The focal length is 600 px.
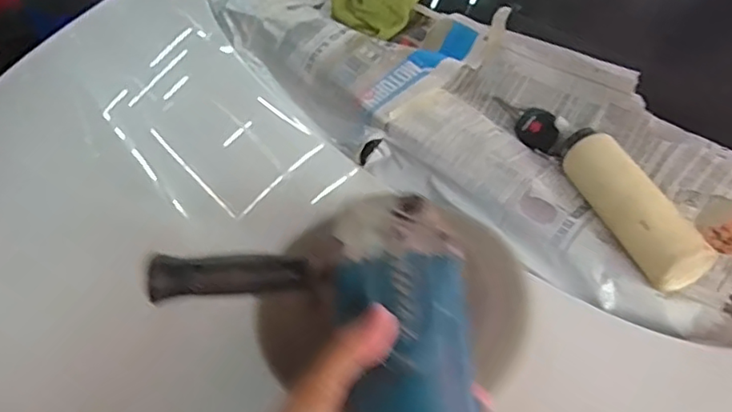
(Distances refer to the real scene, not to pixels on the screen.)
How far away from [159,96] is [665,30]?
1665 mm

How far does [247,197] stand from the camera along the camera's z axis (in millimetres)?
2320

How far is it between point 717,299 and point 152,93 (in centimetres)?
189.7

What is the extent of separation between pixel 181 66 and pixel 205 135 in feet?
0.926

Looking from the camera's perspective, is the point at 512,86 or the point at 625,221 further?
the point at 512,86

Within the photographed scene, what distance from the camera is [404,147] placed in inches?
25.63

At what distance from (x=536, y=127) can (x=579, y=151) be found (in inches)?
2.98

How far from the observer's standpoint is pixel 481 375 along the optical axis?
48.7 cm

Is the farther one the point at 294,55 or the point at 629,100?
the point at 294,55

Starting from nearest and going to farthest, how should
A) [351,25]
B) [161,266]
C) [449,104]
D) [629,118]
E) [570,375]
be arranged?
[161,266], [570,375], [629,118], [449,104], [351,25]

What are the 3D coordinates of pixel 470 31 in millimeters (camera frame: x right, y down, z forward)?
(127, -212, 723)

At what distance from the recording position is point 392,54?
73.4cm

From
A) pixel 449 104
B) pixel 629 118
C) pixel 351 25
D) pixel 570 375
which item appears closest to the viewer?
pixel 570 375

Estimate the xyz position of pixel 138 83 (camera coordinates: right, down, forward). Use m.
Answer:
(-0.753, -0.407, 2.011)

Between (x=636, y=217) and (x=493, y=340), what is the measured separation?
160mm

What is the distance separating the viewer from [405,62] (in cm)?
72.2

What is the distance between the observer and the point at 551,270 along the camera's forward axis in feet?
1.748

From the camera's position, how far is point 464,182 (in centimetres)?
60.4

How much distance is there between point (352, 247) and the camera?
395 mm

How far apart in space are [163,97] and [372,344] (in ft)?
6.336

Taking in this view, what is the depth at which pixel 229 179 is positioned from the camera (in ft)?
7.617

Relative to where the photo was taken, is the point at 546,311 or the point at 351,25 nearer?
the point at 546,311

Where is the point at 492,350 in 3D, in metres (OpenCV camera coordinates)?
(0.104, 0.118, 0.490)
